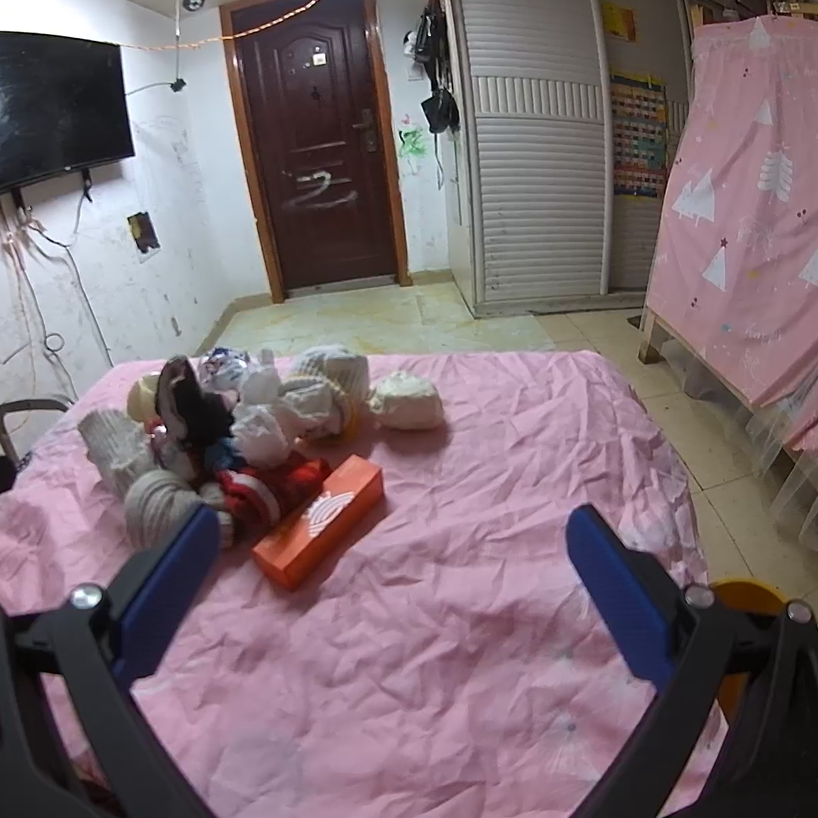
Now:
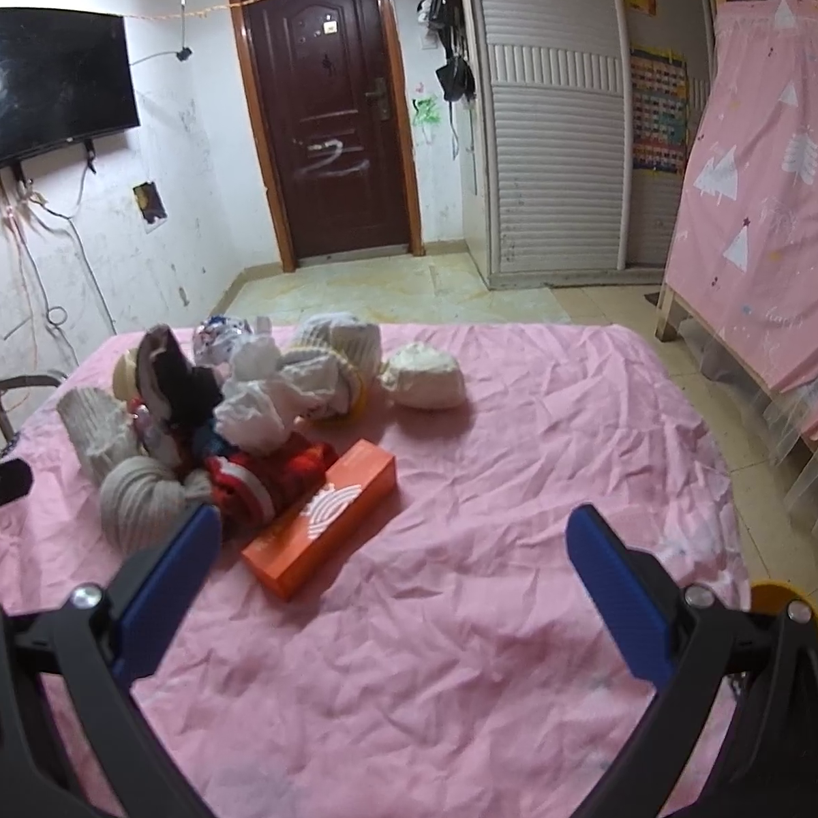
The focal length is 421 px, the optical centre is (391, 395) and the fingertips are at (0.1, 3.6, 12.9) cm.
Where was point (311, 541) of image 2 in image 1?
[312, 539]
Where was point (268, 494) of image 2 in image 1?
[275, 499]
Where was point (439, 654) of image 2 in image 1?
[422, 630]
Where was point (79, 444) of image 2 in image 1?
[101, 460]
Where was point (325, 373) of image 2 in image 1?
[321, 399]
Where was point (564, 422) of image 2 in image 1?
[530, 437]
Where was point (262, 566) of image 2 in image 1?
[271, 560]
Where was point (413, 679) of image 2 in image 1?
[401, 652]
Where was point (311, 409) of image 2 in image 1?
[309, 430]
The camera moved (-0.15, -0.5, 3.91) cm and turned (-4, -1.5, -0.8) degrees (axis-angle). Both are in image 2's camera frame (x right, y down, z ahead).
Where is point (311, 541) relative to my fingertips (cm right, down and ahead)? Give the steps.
Same point in image 1: (312, 539)
Lens distortion: small
Without the rotation = (312, 539) rotated by (4, 1.5, 0.8) degrees = (323, 505)
Parallax in y = 505 - 541 = -36 px
Pixels from centre = 505 - 395 = 110 px
Depth = (focal length · move down - pixels from centre · move ahead) / parallax = (421 · (-0.5) - 110 · 3.91) / (-36) = (-210.5 - 430.1) / (-36) = -640.6 / (-36) = 17.8 cm
Right of the camera ≈ -3.6 cm
Down from the camera ≈ 6.5 cm
Offset = (right, down, depth) - fingertips = (-3.6, 6.5, 17.8) - (0.1, 3.6, 12.9) = (-3.7, 2.9, 4.9) cm
Between the fingers? no
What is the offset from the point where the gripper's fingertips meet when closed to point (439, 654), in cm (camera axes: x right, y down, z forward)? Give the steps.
Same point in image 1: (422, 630)
Lens distortion: too large to triangulate
Depth by eye ≈ 14.7 cm
Right of the camera ≈ 1.9 cm
Down from the camera ≈ 10.5 cm
Offset = (right, down, depth) - fingertips = (1.9, 10.5, 14.7) - (0.1, 3.6, 12.9) = (1.8, 6.9, 1.8) cm
Between the fingers? no
